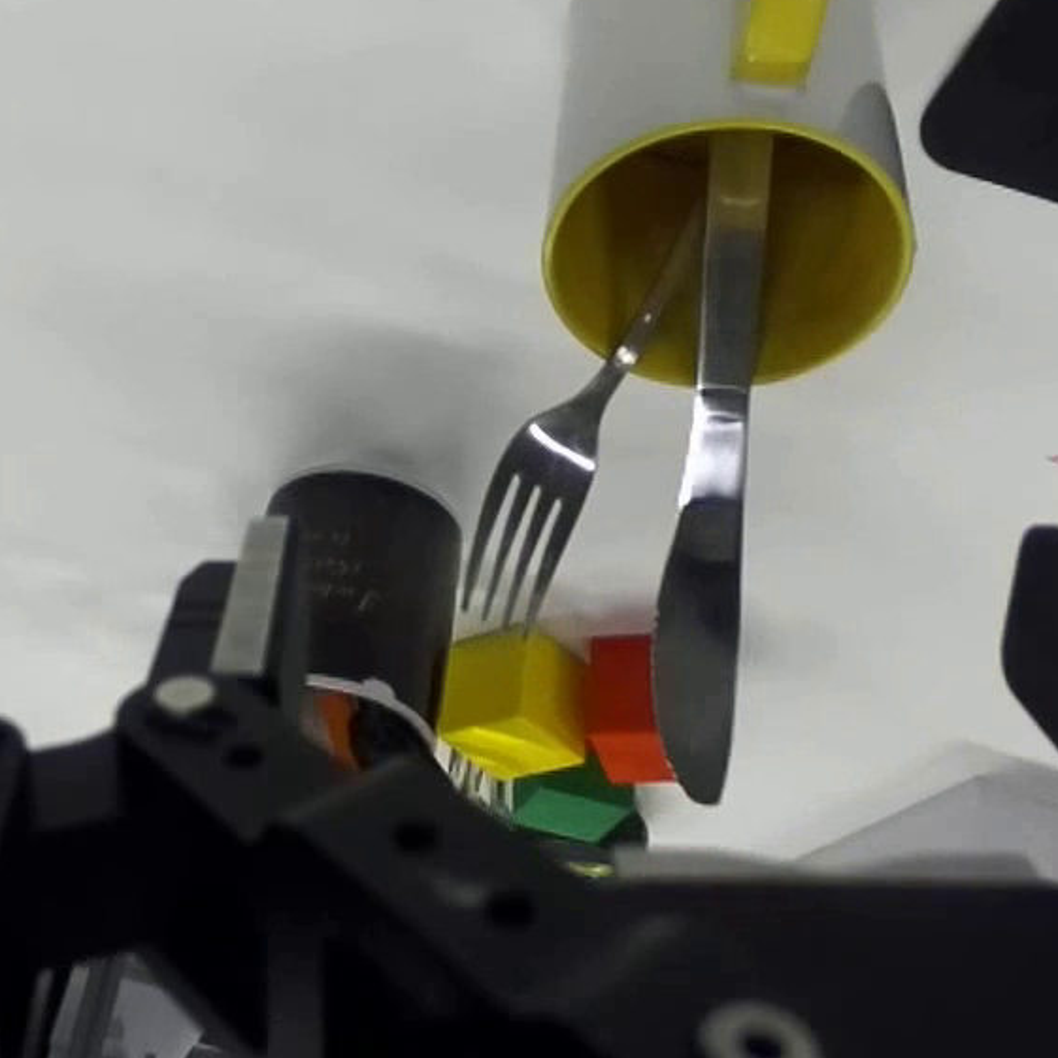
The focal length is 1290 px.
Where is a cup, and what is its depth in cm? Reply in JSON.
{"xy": [725, 29], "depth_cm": 27.9}
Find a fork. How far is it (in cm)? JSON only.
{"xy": [547, 459], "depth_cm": 32.1}
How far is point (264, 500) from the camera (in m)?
0.553
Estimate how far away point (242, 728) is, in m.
0.111
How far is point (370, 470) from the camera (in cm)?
52.6
